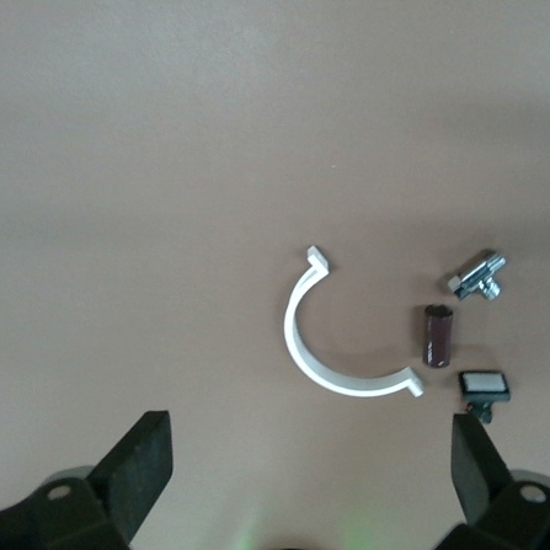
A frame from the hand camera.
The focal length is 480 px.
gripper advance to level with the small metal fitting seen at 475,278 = 31 cm
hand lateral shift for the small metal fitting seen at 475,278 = 14 cm right
